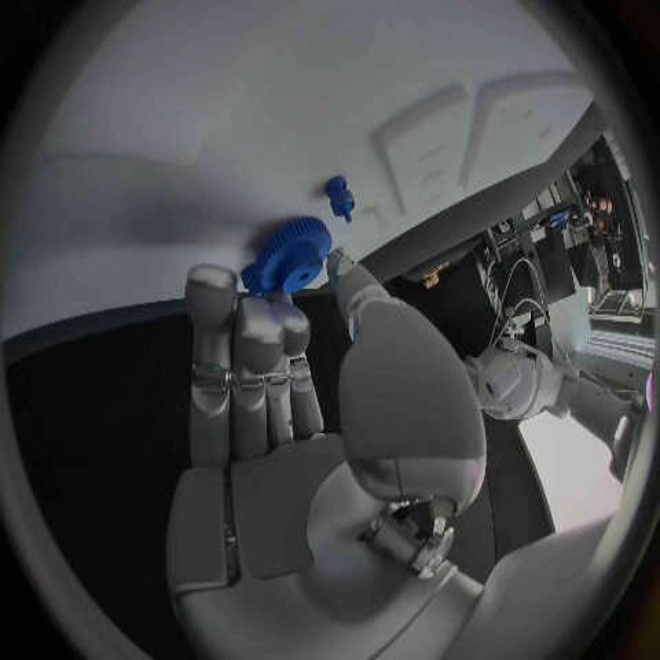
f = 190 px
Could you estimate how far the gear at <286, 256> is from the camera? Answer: around 12.5 cm
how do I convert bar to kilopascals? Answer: Multiply the value in bar by 100 to get kilopascals.
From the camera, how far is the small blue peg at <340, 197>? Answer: around 9.5 cm
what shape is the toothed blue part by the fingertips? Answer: round, like a disc
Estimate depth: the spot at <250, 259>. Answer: around 13.8 cm
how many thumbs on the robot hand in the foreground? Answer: just one
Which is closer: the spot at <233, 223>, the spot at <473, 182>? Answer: the spot at <233, 223>
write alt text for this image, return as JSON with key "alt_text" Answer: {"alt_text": "Fisheye wrist-camera view of a grey robot hand reaching toward blue plastic parts on a pale surface"}
